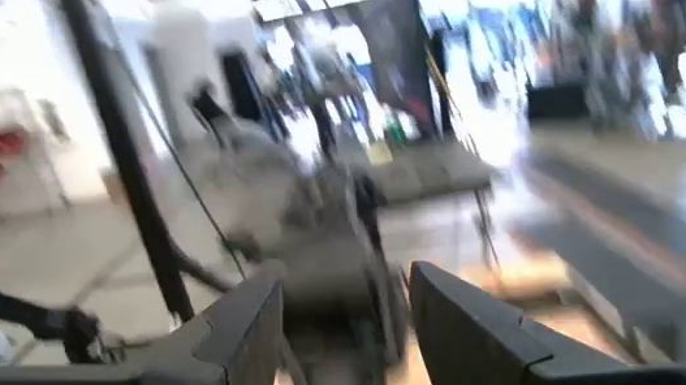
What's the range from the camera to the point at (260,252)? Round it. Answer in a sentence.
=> In this image, the depth of the point at (260,252) is roughly 4 ft.
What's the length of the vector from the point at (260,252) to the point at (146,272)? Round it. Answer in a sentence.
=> The straight-line distance between the point at (260,252) and the point at (146,272) is 8 ft.
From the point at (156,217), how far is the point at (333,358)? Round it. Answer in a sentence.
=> The point at (156,217) and the point at (333,358) are 2 ft apart.
